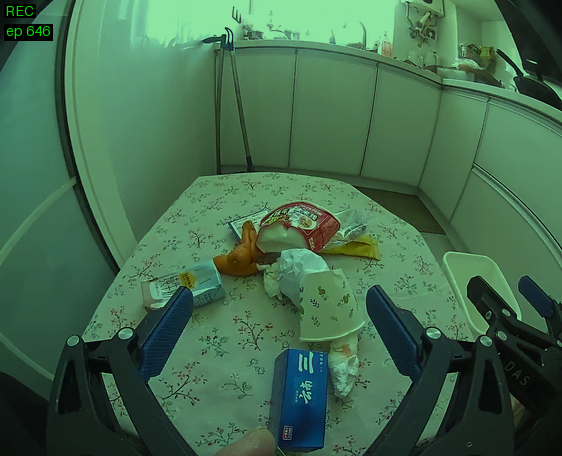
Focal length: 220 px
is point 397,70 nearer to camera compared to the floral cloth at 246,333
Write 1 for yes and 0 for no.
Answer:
0
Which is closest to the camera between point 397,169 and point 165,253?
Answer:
Going with point 165,253.
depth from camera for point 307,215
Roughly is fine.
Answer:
I'd say 33 centimetres.
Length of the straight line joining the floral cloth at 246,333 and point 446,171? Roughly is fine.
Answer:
They're about 114 centimetres apart.
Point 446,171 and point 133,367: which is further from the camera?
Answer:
The farther one is point 446,171.
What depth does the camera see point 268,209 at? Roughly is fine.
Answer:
That's 47 centimetres.
